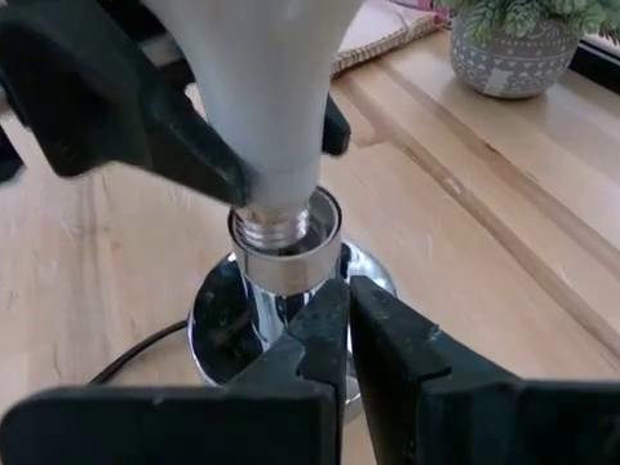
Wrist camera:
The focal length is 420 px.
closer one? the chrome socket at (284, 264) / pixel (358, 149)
The chrome socket at (284, 264).
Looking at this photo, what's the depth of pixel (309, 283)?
Approximately 14.5 centimeters.
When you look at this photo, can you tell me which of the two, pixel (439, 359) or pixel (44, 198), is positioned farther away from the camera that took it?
Pixel (44, 198).
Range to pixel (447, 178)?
Approximately 28.1 centimeters.
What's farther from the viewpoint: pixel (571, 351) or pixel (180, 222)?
Pixel (180, 222).
